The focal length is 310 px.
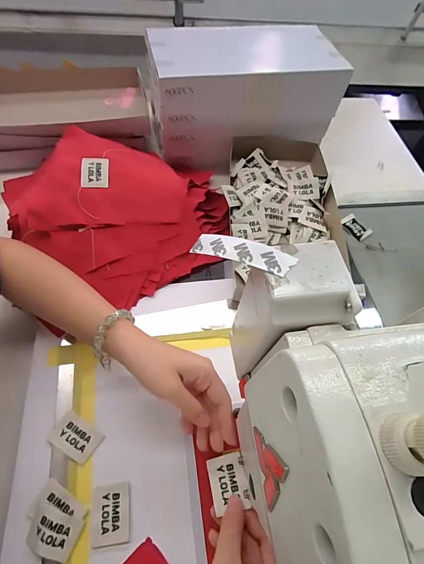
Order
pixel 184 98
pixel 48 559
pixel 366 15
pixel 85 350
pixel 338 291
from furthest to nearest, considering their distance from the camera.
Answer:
pixel 366 15, pixel 184 98, pixel 85 350, pixel 48 559, pixel 338 291

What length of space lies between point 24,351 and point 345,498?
0.40 metres

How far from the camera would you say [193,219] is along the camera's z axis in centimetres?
44.4

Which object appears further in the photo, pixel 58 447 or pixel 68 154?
pixel 68 154

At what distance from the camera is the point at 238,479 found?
290mm

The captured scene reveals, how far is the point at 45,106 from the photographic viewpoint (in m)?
0.57

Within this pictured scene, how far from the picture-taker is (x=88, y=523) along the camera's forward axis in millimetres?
286

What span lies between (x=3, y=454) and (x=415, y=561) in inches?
15.16

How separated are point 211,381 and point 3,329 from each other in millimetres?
299

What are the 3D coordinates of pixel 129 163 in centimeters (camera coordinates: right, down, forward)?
(-11.8, -17.0, 44.4)

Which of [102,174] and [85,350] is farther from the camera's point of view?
[102,174]

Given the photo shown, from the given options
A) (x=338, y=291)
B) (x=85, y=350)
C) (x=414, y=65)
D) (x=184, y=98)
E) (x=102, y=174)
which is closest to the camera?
(x=338, y=291)

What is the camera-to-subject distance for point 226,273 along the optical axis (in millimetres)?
456

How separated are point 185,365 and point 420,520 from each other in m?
0.21

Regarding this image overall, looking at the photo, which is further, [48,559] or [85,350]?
[85,350]

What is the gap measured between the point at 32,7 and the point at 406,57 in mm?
1169

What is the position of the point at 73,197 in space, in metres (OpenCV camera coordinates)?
(-0.181, -0.110, 0.401)

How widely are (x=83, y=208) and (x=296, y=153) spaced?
39.1cm

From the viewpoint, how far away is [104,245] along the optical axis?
0.40 metres

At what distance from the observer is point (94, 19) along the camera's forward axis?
2.882ft

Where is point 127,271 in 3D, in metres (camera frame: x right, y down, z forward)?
(-0.112, -0.013, 0.410)

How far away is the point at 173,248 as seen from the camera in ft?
1.41

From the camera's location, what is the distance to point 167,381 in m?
0.28
